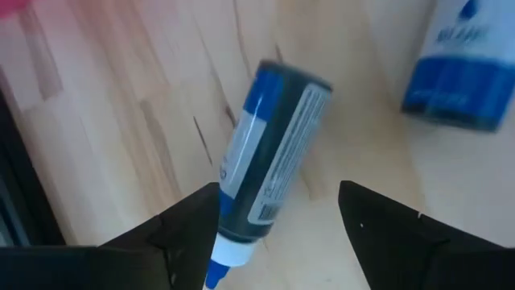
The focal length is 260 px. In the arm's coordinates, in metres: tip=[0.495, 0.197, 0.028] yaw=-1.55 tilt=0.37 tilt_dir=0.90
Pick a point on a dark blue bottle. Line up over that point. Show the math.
Dark blue bottle: at (269, 153)
Where the gripper would land: (286, 189)
Gap right in the image: about -0.006 m
Gap up in the image: about 0.016 m
Image right, in the arm's axes = (cos(yaw), sin(yaw)) = (cos(-1.55), sin(-1.55)) = (0.021, -1.000)
Image up, in the arm's axes = (-sin(yaw), cos(yaw)) = (1.000, 0.021)
Move = gap right * image right + gap up * image up = -0.006 * (0.021, -1.000) + 0.016 * (1.000, 0.021) = (0.016, 0.006) m
New position = tip + move = (0.495, 0.197) + (0.016, 0.006) = (0.511, 0.203) m
Distance to move = sqrt(0.016^2 + 0.006^2) = 0.017 m
Lined up to begin with (within 0.02 m)? 0.017 < 0.02, so yes
